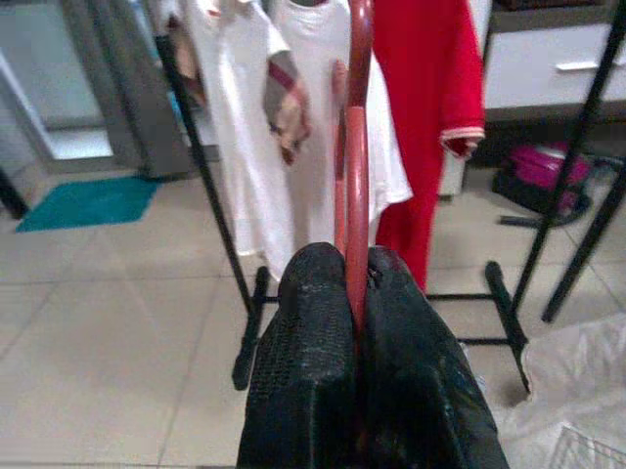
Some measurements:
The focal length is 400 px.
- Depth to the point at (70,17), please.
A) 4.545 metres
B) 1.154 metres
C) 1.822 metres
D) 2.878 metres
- B) 1.154 metres
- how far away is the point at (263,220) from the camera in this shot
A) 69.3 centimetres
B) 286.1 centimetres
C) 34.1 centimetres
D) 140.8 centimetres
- A) 69.3 centimetres
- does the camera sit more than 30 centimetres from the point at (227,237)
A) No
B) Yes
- B) Yes
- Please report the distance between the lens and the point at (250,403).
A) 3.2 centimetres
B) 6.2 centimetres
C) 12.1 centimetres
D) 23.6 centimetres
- B) 6.2 centimetres
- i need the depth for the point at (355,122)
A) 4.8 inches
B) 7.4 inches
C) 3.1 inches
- C) 3.1 inches
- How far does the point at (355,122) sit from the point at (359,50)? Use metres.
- 0.013 metres.
